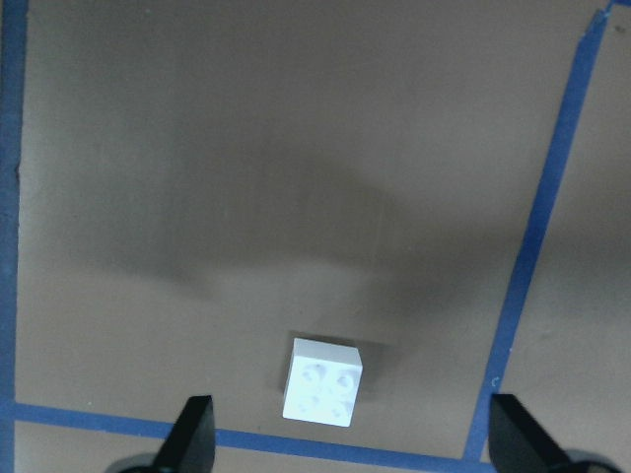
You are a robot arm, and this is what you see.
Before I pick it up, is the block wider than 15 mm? yes
